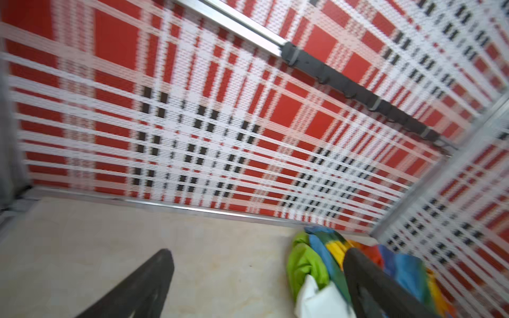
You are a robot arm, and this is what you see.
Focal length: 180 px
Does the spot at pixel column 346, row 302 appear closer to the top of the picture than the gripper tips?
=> No.
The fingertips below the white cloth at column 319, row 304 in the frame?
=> No.
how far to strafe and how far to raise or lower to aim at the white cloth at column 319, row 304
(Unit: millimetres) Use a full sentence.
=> To point right at the white cloth, I need to shift 133 mm to the right and 345 mm down.
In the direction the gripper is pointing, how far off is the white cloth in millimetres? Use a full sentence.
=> Only counting the approach direction, the white cloth is forward of the fingertip plane by 146 mm.
